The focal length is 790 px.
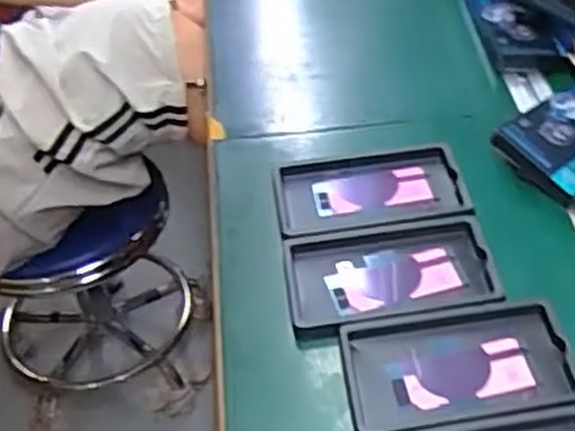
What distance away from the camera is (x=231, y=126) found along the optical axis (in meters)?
0.766

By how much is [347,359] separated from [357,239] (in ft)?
0.377

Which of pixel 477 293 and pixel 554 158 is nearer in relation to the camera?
pixel 477 293

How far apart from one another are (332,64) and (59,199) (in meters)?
0.365

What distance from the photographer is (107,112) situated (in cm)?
93.2

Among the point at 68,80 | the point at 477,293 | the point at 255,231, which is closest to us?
the point at 477,293

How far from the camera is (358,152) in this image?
721 millimetres

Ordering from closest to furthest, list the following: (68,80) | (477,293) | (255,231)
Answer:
(477,293)
(255,231)
(68,80)

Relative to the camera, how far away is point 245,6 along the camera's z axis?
945 mm

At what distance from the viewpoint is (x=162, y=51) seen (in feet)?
3.062

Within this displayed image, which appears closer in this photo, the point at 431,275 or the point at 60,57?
the point at 431,275

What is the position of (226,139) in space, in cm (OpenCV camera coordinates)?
(-5.3, -6.8, 75.0)

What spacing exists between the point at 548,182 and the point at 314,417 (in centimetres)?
29.2

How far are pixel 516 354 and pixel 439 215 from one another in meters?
0.145

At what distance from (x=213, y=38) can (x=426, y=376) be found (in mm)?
523

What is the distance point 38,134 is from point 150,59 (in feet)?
0.488

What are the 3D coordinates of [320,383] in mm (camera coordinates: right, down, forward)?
(24, 119, 555)

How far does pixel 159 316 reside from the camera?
1506mm

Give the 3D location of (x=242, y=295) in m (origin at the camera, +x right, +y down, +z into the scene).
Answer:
(-0.033, 0.062, 0.618)

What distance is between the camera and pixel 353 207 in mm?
670

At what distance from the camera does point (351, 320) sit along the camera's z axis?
576mm

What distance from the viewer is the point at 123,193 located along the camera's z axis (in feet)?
3.444
